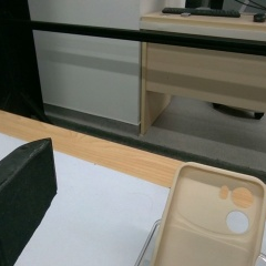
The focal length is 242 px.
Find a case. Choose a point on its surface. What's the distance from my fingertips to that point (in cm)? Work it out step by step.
Where the fingertips would meet: pixel (160, 146), depth ~ 11.2 cm
Case: pixel (211, 221), depth ~ 21.0 cm
Forward = object depth - fingertip depth = 21.0 - 11.2 = 9.8 cm
Right of the fingertips ~ 5.2 cm
Down from the fingertips ~ 7.1 cm
Straight-line distance = sqrt(forward**2 + right**2 + down**2) = sqrt(9.8**2 + 5.2**2 + 7.1**2) = 13.2 cm
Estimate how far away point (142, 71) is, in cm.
143.9
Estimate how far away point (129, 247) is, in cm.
27.5
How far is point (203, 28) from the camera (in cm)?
113.2
